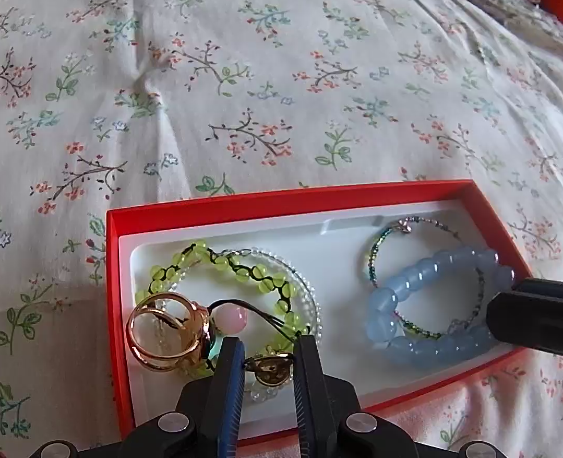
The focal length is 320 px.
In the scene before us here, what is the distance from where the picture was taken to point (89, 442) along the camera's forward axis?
12.5 centimetres

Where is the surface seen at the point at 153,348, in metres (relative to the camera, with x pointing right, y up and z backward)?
(-0.044, -0.041, -0.122)

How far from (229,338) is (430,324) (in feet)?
0.295

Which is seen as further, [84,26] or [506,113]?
[506,113]

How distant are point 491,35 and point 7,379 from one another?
55.5cm

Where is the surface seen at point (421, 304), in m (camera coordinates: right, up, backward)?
(0.062, -0.033, -0.158)

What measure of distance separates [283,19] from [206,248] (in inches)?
10.06

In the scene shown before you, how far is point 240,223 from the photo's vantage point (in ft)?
0.521

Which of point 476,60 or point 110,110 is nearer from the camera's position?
point 110,110

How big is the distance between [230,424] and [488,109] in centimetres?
35.9

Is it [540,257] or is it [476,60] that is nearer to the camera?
[540,257]

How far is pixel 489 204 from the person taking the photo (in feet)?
0.575

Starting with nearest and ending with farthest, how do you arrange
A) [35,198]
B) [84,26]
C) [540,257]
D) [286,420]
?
[286,420] < [35,198] < [540,257] < [84,26]

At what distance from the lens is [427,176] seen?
256mm

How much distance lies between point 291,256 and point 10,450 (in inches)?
5.95

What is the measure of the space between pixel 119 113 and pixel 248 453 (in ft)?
0.726

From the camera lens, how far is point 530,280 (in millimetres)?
133

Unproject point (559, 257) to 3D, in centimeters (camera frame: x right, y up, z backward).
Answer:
(20.7, -1.9, -23.1)

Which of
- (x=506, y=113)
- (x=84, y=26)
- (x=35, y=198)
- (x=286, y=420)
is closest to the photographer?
(x=286, y=420)

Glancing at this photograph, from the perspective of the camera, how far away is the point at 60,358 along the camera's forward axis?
14.1 cm

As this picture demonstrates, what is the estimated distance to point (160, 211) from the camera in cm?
14.3

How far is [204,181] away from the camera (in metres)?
0.218

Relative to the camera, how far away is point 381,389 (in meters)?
0.129
